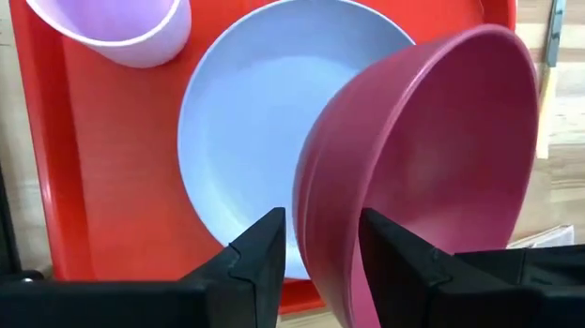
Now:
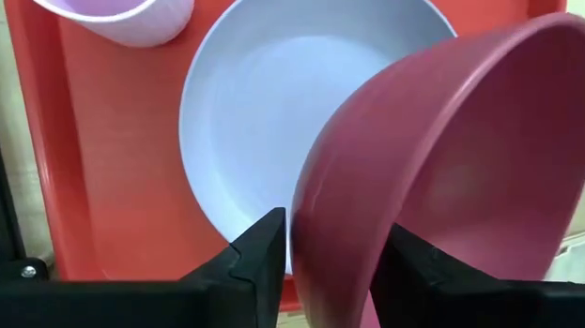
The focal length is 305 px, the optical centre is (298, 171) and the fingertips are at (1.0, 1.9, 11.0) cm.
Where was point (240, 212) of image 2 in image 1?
[234, 218]
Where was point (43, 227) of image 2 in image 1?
[41, 240]
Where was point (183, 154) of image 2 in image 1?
[182, 165]
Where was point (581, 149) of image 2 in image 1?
[524, 139]
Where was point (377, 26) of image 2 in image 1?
[349, 43]
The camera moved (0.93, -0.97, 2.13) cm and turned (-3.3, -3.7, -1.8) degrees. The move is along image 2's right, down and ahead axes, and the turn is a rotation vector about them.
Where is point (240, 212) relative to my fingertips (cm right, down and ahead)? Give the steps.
In image 1: (234, 218)
Lens distortion: small
Without the rotation = (234, 218) rotated by (3.3, 3.7, 1.8) degrees = (254, 198)
Disparity in x = 254 - 240 = 14 px
Pixels from centre = 254 - 298 = -44 px
Depth = (focal length * move right - pixels from centre * move ahead) / disparity = (305 * 0.93 - (-44) * 2.13) / 14 = (283.65 - (-93.72)) / 14 = 377.37 / 14 = 27.0 cm
Right of the camera = (x - centre x) * depth / focal length = (240 - 298) * 27.0 / 305 = -5.1 cm
Down from the camera = (y - centre y) * depth / focal length = (212 - 171) * 27.0 / 305 = 3.6 cm
Offset = (right, down, depth) - fingertips = (-5.1, 3.6, 27.0) - (1.0, 1.9, 11.0) = (-6.1, 1.7, 16.0) cm
Between the fingers? no
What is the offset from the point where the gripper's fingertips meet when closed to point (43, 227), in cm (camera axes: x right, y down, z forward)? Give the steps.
In image 1: (41, 240)
Lens distortion: small
Without the rotation = (41, 240) rotated by (3.3, 3.7, 1.8) degrees = (74, 212)
Disparity in x = 74 - 43 = 31 px
Pixels from centre = 74 - 298 = -224 px
Depth = (focal length * move right - pixels from centre * move ahead) / disparity = (305 * 0.93 - (-224) * 2.13) / 31 = (283.65 - (-477.12)) / 31 = 760.77 / 31 = 24.5 cm
Right of the camera ≈ -20.8 cm
Down from the camera ≈ 4.6 cm
Offset = (right, down, depth) - fingertips = (-20.8, 4.6, 24.5) - (1.0, 1.9, 11.0) = (-21.8, 2.7, 13.5) cm
Between the fingers? no
